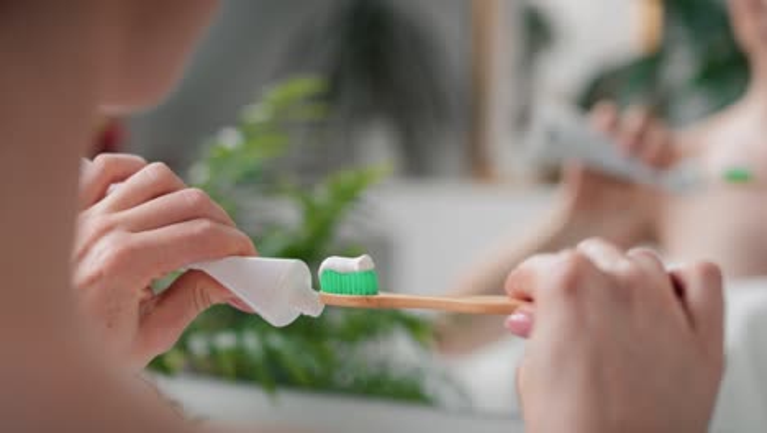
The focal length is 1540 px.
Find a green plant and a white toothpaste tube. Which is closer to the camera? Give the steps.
Green plant: pixel (300, 238), depth ≈ 140.8 cm
White toothpaste tube: pixel (267, 286), depth ≈ 72.1 cm
Comparison: 72.1 < 140.8
Closer: white toothpaste tube
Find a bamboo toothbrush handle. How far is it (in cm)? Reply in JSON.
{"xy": [426, 302], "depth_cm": 72.4}
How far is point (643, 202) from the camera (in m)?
1.49
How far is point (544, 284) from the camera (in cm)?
67.2
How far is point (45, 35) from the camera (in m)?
0.54
